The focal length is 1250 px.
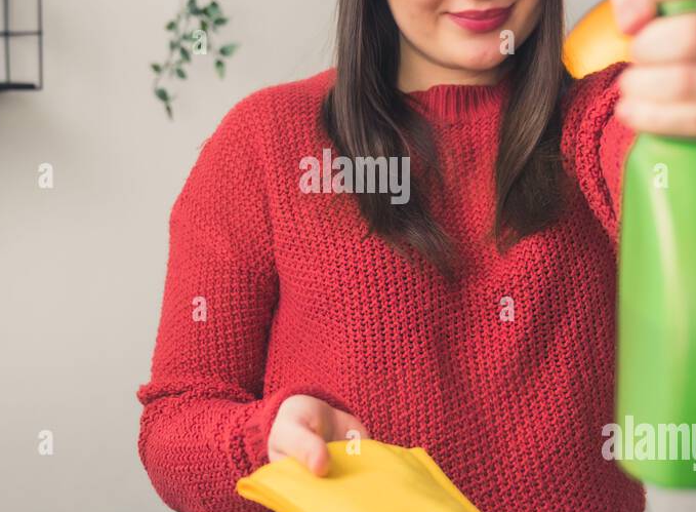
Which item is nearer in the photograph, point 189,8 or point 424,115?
point 424,115

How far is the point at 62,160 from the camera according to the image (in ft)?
5.50

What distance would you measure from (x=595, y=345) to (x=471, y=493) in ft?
0.47

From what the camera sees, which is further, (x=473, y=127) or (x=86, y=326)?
(x=86, y=326)

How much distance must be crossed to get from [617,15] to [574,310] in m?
0.45

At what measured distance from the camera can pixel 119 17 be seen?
1696 millimetres

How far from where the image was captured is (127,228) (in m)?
1.75

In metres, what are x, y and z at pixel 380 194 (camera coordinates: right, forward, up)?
(0.03, 0.95, 0.05)

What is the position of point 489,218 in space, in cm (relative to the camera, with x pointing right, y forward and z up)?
(11, 96, 3)

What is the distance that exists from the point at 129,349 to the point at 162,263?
131mm

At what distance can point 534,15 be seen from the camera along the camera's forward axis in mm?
934

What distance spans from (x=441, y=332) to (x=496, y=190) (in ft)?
0.38

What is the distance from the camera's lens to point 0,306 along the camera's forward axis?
165 centimetres

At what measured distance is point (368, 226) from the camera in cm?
95

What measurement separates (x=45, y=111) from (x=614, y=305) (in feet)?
3.13

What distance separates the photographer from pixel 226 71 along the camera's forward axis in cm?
179

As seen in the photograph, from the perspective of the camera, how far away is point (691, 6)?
491mm

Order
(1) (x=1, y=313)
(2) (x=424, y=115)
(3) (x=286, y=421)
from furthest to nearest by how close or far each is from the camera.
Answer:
(1) (x=1, y=313) > (2) (x=424, y=115) > (3) (x=286, y=421)

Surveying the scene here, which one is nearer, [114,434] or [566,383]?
[566,383]

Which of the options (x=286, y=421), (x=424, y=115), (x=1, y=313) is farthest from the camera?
(x=1, y=313)

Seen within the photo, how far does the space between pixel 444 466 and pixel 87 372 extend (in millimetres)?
929

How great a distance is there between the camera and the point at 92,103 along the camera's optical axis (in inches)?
66.6

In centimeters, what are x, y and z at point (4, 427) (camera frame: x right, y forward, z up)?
(-46, 169, -23)
